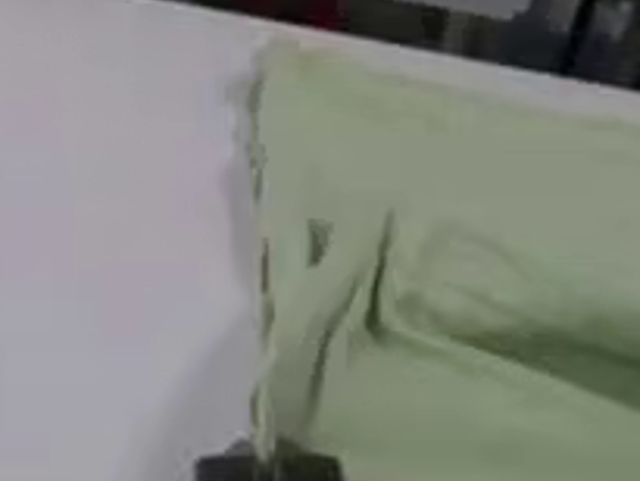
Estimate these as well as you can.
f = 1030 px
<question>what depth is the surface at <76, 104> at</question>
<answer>Looks like 15.5 in.</answer>
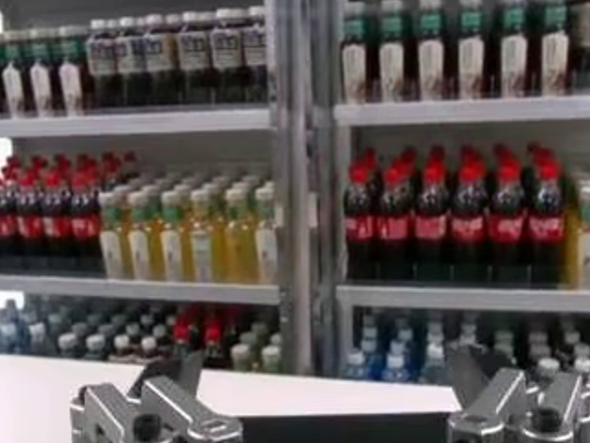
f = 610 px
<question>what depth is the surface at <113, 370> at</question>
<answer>Looks like 29.8 in.</answer>
